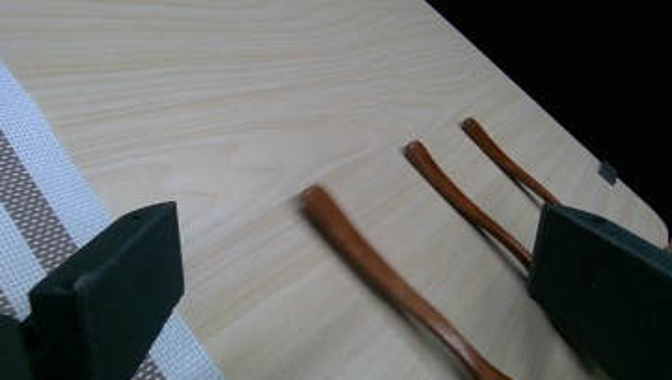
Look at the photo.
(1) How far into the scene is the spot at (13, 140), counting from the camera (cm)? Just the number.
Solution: 14.1
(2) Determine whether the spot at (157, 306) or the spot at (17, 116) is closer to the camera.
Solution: spot at (157, 306)
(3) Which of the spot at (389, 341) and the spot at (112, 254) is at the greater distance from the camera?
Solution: spot at (389, 341)
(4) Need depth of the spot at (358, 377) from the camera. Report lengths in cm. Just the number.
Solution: 15.3
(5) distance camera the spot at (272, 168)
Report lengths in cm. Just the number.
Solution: 20.0
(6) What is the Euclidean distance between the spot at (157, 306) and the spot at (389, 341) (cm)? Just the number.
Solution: 11.6
